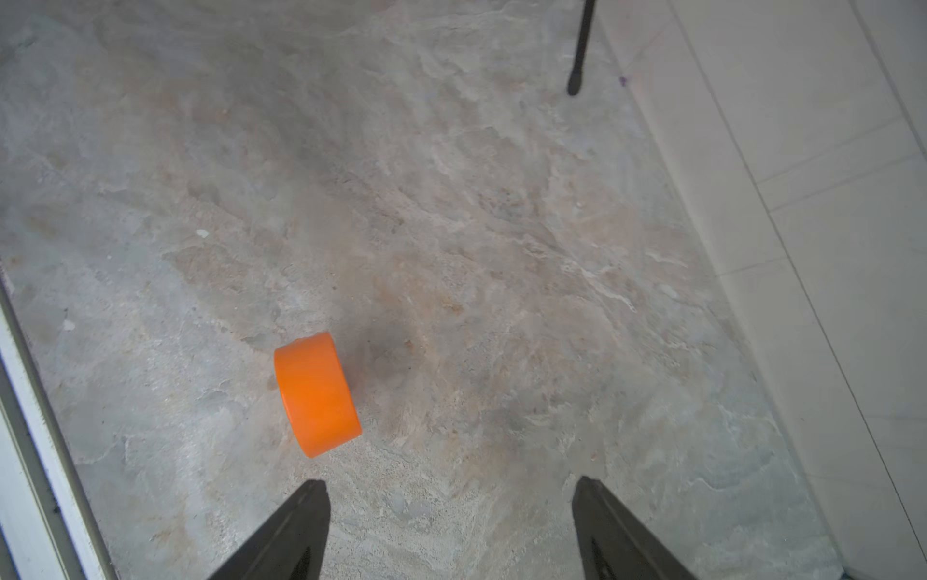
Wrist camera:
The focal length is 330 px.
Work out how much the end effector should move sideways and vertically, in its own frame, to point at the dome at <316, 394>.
Left by 0.076 meters, then down by 0.035 meters.
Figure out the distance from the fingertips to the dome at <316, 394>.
0.116 meters.
